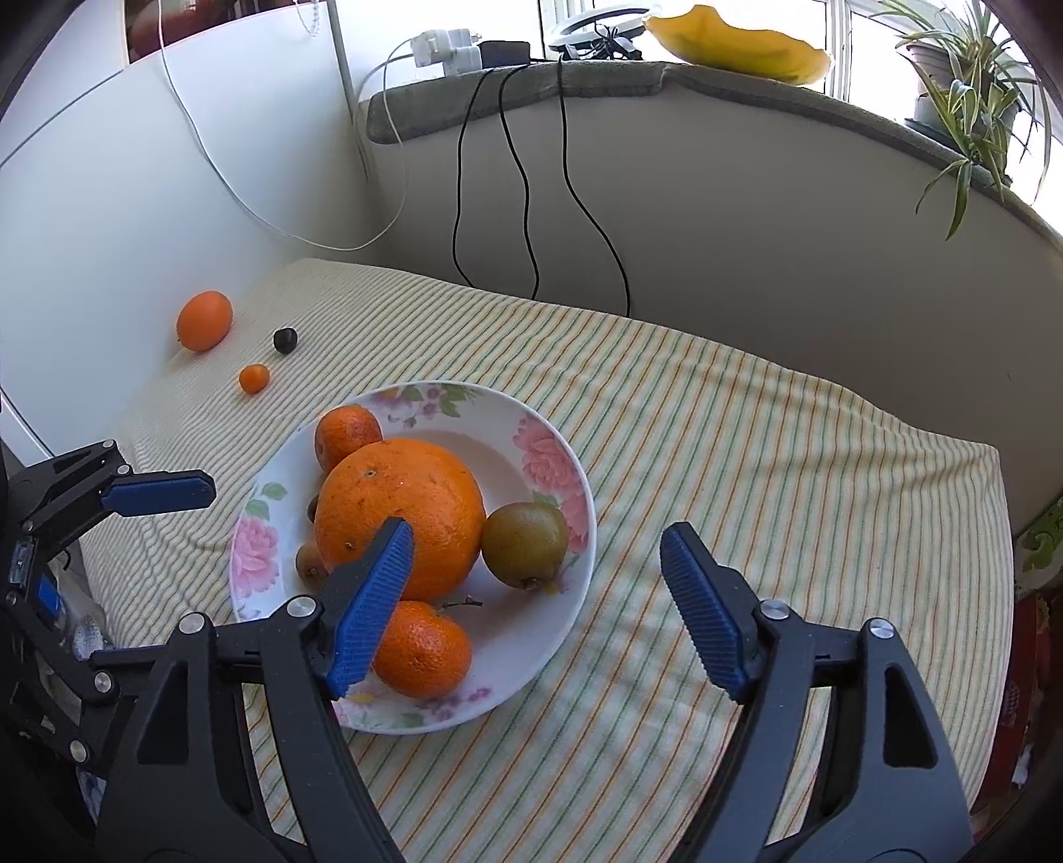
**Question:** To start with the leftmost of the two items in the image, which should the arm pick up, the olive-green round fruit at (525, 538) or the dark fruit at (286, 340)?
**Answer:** The dark fruit.

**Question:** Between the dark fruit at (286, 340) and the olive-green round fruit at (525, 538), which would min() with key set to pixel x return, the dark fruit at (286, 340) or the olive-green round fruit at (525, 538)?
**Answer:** The dark fruit.

